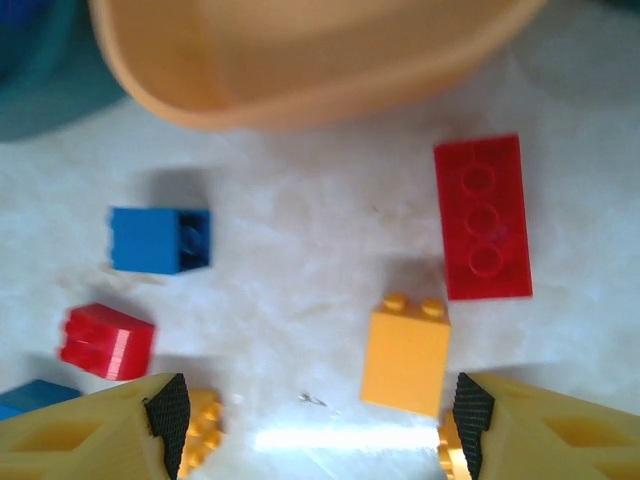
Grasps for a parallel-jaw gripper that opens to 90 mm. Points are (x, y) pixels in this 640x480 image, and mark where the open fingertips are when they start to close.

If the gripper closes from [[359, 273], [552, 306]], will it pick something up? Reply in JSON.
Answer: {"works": true}

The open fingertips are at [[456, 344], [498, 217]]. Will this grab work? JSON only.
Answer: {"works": false, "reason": "too_narrow"}

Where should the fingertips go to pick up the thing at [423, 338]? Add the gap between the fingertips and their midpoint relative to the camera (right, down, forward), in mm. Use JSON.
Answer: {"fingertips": [[412, 259], [546, 306]], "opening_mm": 58, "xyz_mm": [68, 17, 170]}

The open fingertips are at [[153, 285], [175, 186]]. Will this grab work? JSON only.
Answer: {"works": true}

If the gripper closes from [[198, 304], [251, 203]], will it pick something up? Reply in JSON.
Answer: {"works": false, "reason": "slips"}

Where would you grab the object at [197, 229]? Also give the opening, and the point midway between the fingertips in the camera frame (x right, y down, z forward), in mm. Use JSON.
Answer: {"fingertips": [[172, 188], [173, 286]], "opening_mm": 53, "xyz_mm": [-79, -3, 212]}

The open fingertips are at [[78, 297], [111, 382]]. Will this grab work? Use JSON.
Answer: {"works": true}

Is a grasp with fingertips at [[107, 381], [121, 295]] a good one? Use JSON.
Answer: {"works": true}

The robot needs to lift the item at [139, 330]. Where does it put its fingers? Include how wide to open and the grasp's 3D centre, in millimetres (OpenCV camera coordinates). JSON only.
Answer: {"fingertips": [[99, 389], [124, 283]], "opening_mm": 70, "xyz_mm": [-124, 56, 232]}

